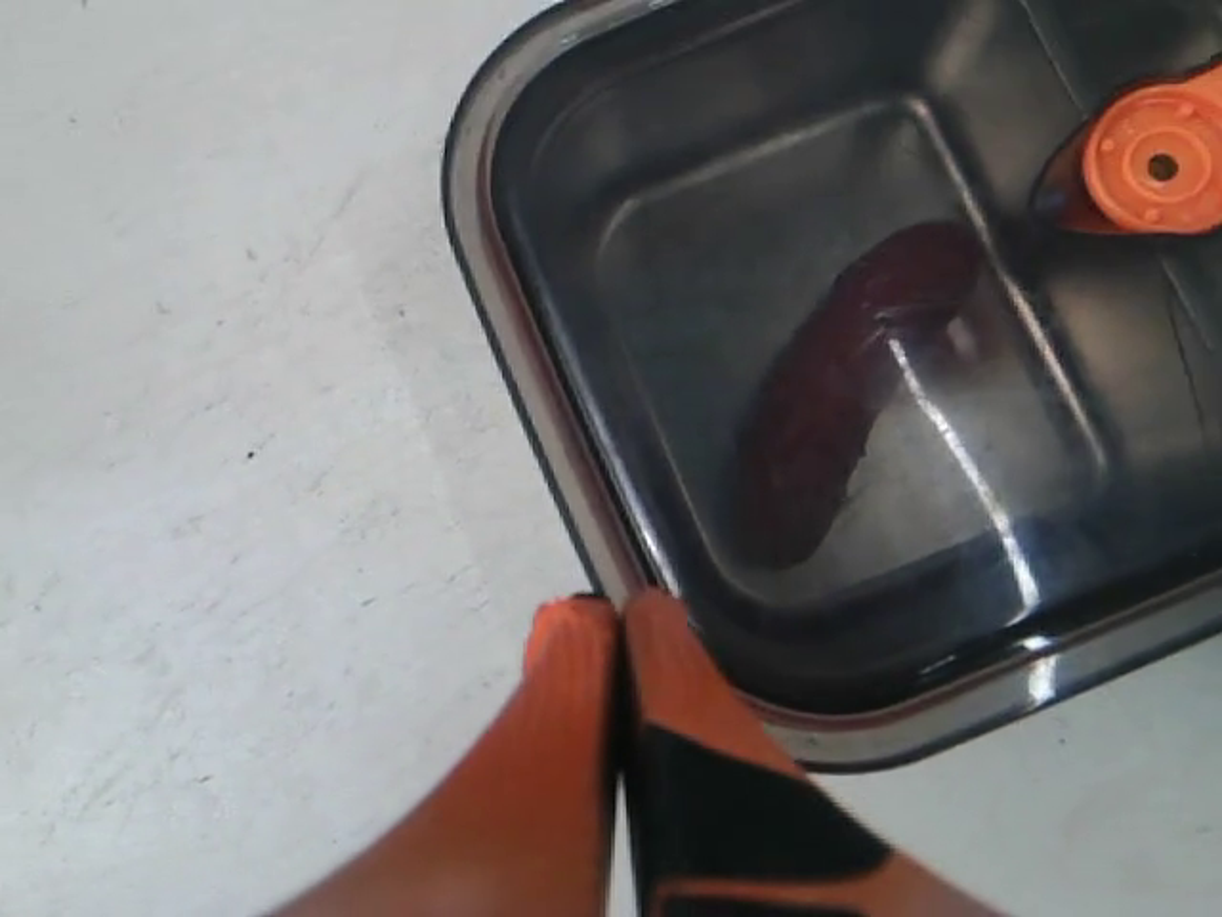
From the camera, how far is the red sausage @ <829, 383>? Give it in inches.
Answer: 8.9 inches, roughly.
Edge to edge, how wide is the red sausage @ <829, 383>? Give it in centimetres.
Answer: Best guess: 2.7 centimetres.
